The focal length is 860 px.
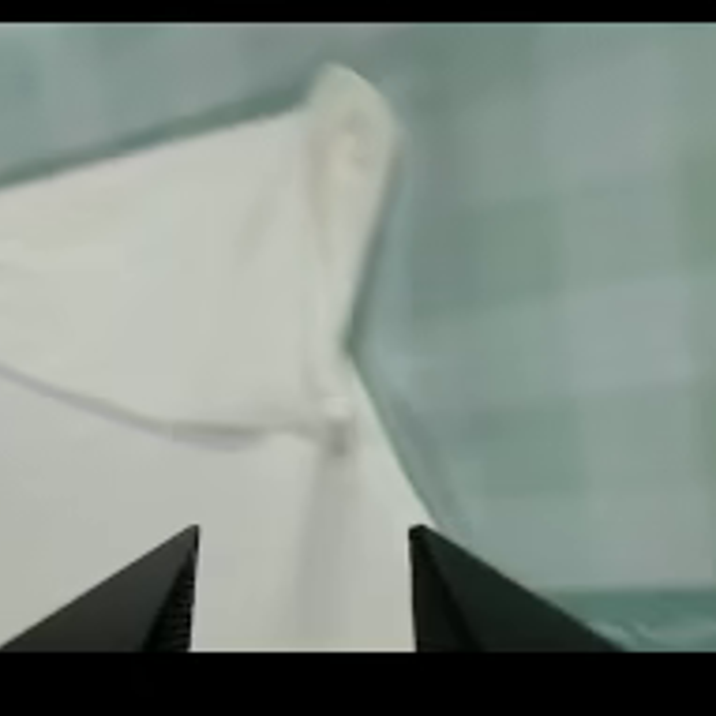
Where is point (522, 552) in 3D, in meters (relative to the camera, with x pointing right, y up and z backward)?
(0.065, -0.078, -0.345)

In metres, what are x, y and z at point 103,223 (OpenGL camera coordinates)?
(-0.126, 0.067, -0.421)

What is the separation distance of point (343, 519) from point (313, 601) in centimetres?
4.8

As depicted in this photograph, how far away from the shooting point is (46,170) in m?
0.432

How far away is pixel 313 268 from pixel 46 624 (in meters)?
0.243

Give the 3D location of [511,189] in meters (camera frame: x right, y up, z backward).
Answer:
(0.056, 0.062, -0.322)

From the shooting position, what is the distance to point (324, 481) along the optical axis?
382 millimetres

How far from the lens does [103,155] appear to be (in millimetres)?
412

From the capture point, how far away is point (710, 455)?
308 millimetres

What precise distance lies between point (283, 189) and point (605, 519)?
18.6 centimetres

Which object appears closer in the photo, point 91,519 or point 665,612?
point 665,612

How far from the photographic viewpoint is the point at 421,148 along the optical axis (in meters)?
0.335

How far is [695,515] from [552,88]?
0.159 meters

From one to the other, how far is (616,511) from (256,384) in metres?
0.162

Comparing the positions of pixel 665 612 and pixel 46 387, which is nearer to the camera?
pixel 665 612

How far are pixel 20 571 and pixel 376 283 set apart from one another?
0.293m

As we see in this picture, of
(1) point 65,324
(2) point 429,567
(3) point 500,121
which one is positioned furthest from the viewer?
(1) point 65,324

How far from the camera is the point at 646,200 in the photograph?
301 millimetres

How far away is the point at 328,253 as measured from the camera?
0.358m

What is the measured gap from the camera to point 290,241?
365mm

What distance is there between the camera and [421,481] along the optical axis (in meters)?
0.360

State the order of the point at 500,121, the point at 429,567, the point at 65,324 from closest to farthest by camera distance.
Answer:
1. the point at 429,567
2. the point at 500,121
3. the point at 65,324
